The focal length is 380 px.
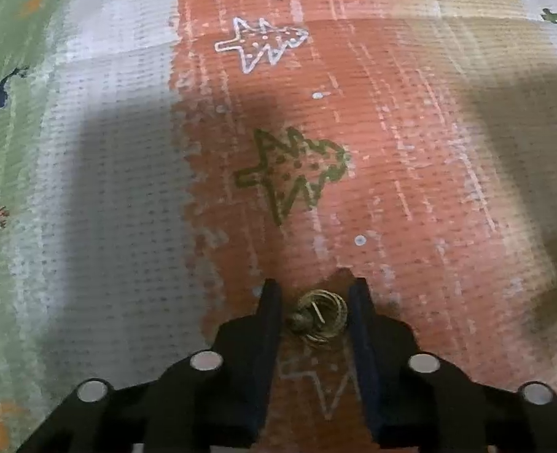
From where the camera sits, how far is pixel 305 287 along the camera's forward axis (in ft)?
0.413

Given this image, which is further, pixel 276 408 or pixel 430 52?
pixel 430 52

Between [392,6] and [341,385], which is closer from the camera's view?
[341,385]

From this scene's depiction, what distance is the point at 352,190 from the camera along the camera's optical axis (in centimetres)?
13.7

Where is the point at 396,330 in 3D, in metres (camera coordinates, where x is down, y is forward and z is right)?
(0.028, 0.093, 0.030)

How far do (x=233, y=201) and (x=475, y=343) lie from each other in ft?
0.334

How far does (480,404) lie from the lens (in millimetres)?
62

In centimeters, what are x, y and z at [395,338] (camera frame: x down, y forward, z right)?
(2.9, 9.0, 2.9)

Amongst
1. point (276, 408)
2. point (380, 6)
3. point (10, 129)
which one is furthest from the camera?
point (380, 6)

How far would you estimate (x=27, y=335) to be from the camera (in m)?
0.118

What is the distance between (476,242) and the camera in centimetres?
12.9

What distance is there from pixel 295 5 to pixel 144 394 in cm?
18.1

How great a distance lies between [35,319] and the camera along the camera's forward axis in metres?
0.121

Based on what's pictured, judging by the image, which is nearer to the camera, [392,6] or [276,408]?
[276,408]

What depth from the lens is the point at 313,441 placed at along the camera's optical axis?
0.108 metres

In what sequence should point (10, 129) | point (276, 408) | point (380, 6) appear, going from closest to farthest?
point (276, 408) < point (10, 129) < point (380, 6)

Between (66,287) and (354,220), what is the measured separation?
110 millimetres

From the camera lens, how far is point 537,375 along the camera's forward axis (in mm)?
111

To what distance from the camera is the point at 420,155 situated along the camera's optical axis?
0.141 meters

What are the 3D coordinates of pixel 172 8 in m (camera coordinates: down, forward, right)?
(-0.113, 0.170, -0.059)

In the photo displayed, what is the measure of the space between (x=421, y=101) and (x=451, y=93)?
0.058 feet

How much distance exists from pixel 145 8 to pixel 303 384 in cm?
19.4

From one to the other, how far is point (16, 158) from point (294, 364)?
0.492 feet
